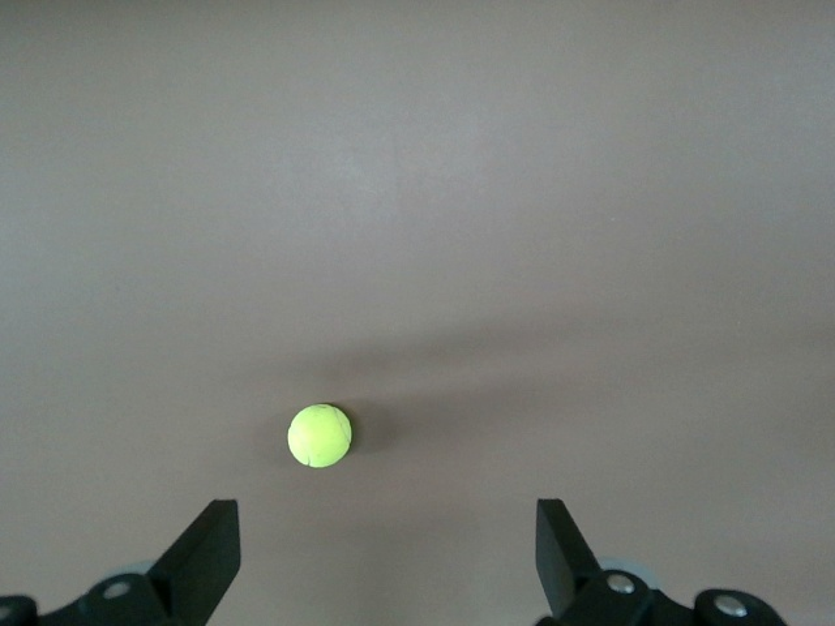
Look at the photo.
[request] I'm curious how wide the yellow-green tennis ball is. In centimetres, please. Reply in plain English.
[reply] A grasp on the yellow-green tennis ball requires a jaw opening of about 6.5 cm.
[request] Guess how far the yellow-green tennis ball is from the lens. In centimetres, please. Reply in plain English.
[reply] Along the camera's viewing axis, the yellow-green tennis ball is 52.2 cm out.
